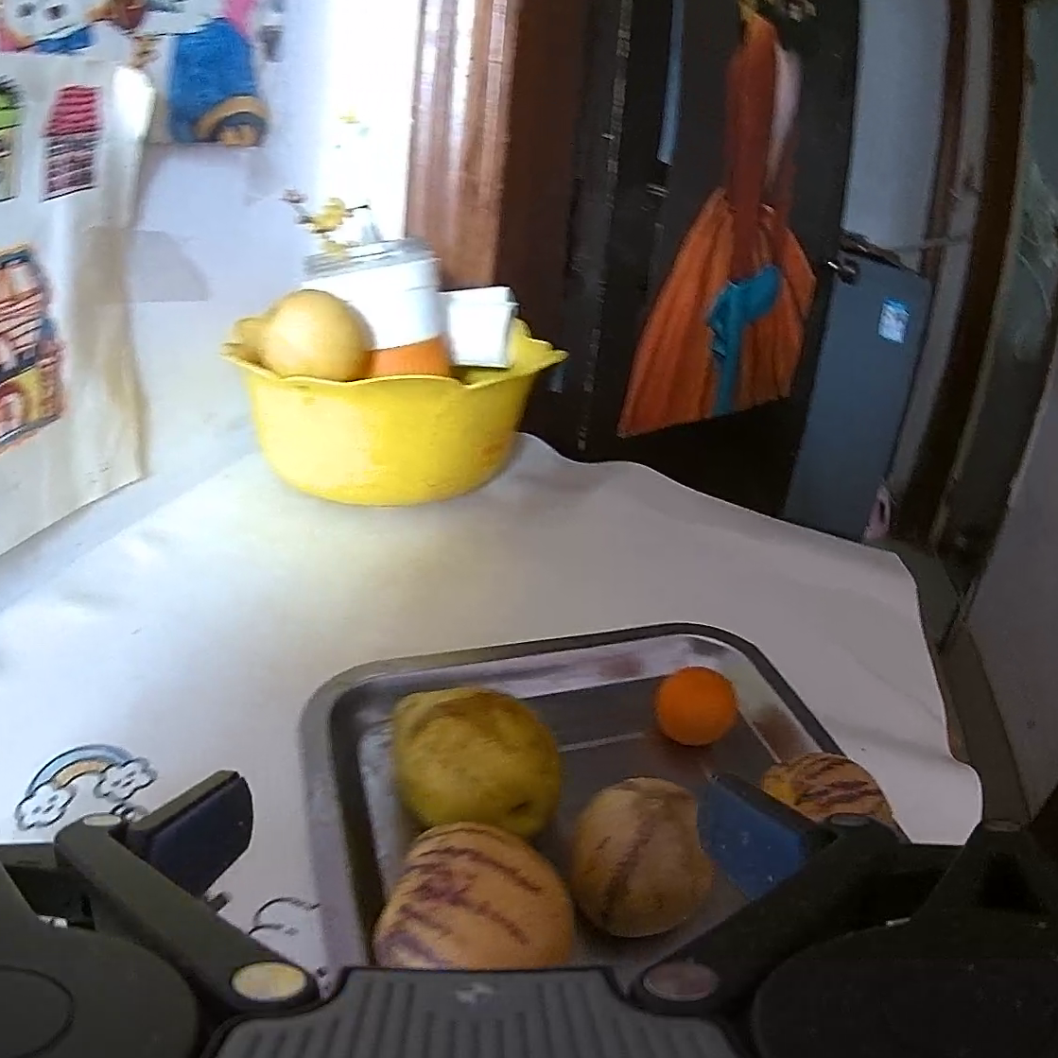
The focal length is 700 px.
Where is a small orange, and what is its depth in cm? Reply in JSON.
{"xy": [696, 702], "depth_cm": 26.4}
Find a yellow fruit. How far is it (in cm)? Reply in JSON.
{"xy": [476, 756], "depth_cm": 20.3}
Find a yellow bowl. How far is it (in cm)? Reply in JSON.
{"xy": [386, 441], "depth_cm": 37.9}
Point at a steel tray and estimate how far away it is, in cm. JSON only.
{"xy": [591, 688], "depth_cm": 30.1}
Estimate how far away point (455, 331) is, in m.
0.442
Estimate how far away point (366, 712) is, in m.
0.277
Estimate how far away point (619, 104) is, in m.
0.575
